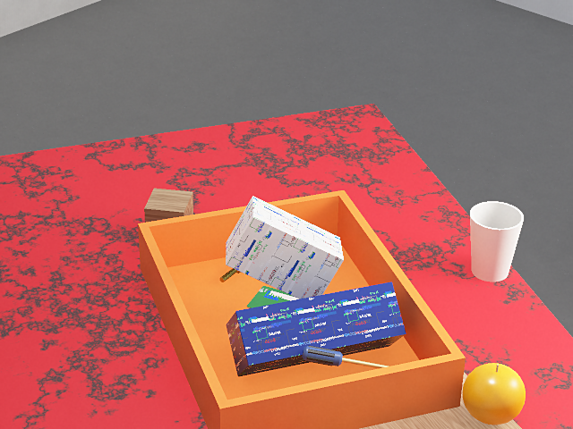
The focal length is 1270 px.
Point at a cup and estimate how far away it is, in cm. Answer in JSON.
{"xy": [493, 239], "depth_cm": 170.7}
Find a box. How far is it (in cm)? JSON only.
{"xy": [283, 250], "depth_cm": 157.7}
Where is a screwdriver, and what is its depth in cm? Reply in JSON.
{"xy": [331, 357], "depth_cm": 150.8}
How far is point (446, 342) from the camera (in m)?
1.515
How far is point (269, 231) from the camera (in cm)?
156.5
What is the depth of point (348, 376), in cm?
145.8
